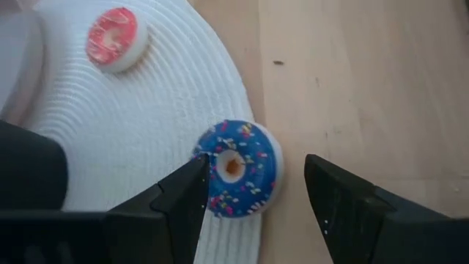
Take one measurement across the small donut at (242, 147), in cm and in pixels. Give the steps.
Physical size ≈ 4.7 cm
Opposite edges: (227, 120), (255, 213)
Size in pixels = √((255 - 227)² + (213 - 120)²) = 97 px
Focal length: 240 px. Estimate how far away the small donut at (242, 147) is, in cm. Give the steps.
Distance from the camera = focal length · physical size / size in pixels = 240 · 4.7 / 97 = 11.6 cm
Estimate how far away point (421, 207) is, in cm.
6.0
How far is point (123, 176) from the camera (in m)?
0.159
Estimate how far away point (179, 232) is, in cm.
7.4
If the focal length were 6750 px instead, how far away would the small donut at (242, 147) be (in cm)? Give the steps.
Distance from the camera = focal length · physical size / size in pixels = 6750 · 4.7 / 97 = 327.1 cm
